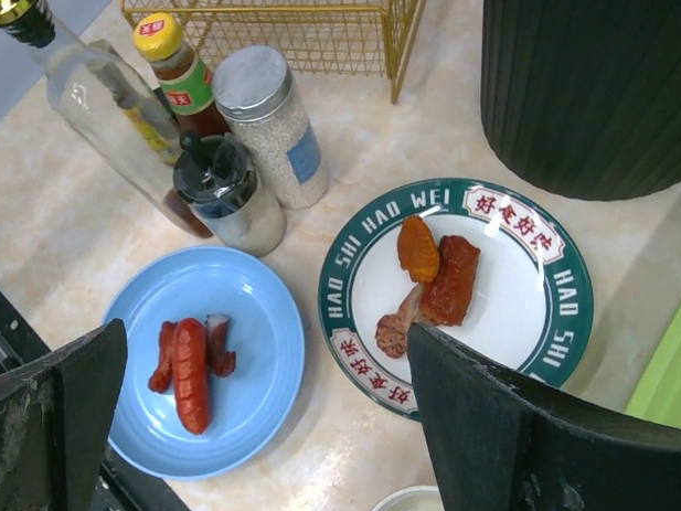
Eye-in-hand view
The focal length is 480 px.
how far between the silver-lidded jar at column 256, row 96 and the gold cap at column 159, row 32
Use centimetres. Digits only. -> 7.6
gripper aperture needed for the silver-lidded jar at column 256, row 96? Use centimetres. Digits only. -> 5.2
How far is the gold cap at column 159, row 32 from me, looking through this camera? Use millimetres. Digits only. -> 315
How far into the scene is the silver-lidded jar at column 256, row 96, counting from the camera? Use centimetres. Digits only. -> 32.5
